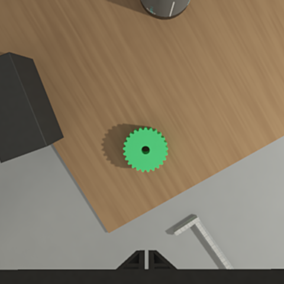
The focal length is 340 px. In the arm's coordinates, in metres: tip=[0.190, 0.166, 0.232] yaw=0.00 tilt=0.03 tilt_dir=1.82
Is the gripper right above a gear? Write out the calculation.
Gear: at (147, 157)
Going straight down, the gripper lands at: (147, 147)
Error right in the picture ≈ 0.001 m
Error up in the picture ≈ -0.008 m
Picture right, in the arm's axes = (cos(yaw), sin(yaw)) = (cos(0.00), sin(0.00)) = (1.000, 0.000)
Picture up, in the arm's axes = (-sin(yaw), cos(yaw)) = (0.000, 1.000)
Move = error right · picture right + error up · picture up = 0.001 · (1.000, 0.000) + (-0.008) · (0.000, 1.000) = (0.001, -0.008) m
Goal = tip + move = (0.190, 0.166) + (0.001, -0.008) = (0.191, 0.158) m
Length of the move = √(0.001² + (-0.008)²) = 0.008 m
Lined up (within 0.02 m)? 0.008 < 0.02, so yes
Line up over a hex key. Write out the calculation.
Hex key: at (206, 237)
Going straight down, the gripper lands at: (147, 147)
Error right in the picture ≈ 0.064 m
Error up in the picture ≈ -0.100 m
Picture right, in the arm's axes = (cos(yaw), sin(yaw)) = (cos(0.00), sin(0.00)) = (1.000, 0.000)
Picture up, in the arm's axes = (-sin(yaw), cos(yaw)) = (0.000, 1.000)
Move = error right · picture right + error up · picture up = 0.064 · (1.000, 0.000) + (-0.100) · (0.000, 1.000) = (0.064, -0.100) m
Goal = tip + move = (0.190, 0.166) + (0.064, -0.100) = (0.254, 0.066) m
Length of the move = √(0.064² + (-0.100)²) = 0.119 m
Lined up to begin with (within 0.02 m)? 0.119 ≥ 0.02, so no
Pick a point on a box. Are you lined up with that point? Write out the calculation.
Box: at (13, 105)
Going straight down, the gripper lands at: (147, 147)
Error right in the picture ≈ -0.117 m
Error up in the picture ≈ 0.048 m
Picture right, in the arm's axes = (cos(yaw), sin(yaw)) = (cos(0.00), sin(0.00)) = (1.000, 0.000)
Picture up, in the arm's axes = (-sin(yaw), cos(yaw)) = (0.000, 1.000)
Move = error right · picture right + error up · picture up = -0.117 · (1.000, 0.000) + 0.048 · (0.000, 1.000) = (-0.117, 0.048) m
Goal = tip + move = (0.190, 0.166) + (-0.117, 0.048) = (0.073, 0.214) m
Length of the move = √((-0.117)² + 0.048²) = 0.126 m
Lined up (within 0.02 m)? 0.126 ≥ 0.02, so no
